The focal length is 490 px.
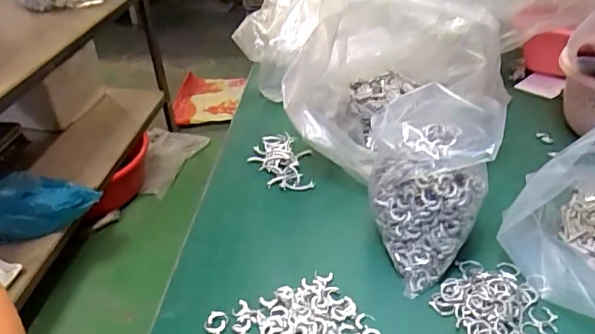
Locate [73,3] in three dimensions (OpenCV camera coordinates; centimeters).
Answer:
(-67.1, -49.1, 148.4)

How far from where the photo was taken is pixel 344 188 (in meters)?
0.500

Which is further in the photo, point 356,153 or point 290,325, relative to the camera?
point 356,153

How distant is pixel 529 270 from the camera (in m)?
0.405

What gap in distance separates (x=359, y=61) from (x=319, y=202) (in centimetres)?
19.9

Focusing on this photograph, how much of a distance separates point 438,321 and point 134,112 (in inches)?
60.84

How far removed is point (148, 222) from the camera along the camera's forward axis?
1.526m

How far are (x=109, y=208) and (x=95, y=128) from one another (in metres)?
0.287

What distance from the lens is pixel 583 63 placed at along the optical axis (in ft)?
1.627

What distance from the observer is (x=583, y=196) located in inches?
18.92

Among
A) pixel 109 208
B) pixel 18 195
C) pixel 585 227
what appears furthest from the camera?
pixel 109 208

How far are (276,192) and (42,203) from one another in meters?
0.880

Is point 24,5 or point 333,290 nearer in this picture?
point 333,290

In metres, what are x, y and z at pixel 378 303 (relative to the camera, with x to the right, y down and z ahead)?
(0.063, 0.106, 0.384)

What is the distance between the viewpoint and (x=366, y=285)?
15.70 inches

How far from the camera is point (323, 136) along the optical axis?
46.9cm

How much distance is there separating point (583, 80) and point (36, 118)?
1.583 meters

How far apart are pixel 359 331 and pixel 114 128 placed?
4.942 ft

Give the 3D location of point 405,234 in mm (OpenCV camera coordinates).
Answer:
(85, 54, 393)

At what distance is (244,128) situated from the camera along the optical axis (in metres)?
0.590

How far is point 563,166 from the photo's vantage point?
14.91 inches

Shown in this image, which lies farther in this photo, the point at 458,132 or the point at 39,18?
the point at 39,18

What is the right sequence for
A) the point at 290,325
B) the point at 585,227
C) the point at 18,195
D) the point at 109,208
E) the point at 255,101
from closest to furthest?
the point at 290,325 → the point at 585,227 → the point at 255,101 → the point at 18,195 → the point at 109,208
